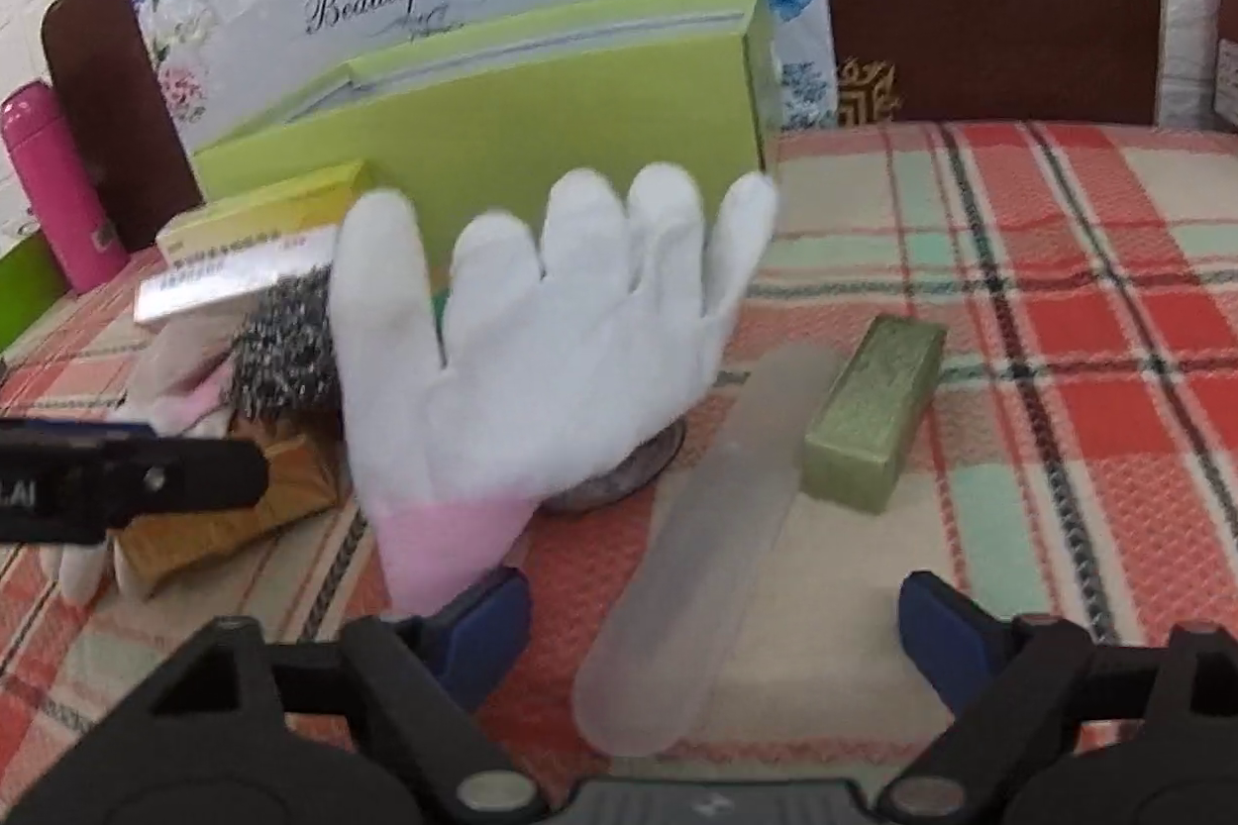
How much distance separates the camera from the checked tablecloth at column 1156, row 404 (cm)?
20.4 cm
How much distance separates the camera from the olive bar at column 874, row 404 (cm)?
19.3 cm
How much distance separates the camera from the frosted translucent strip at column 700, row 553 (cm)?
18.8 cm
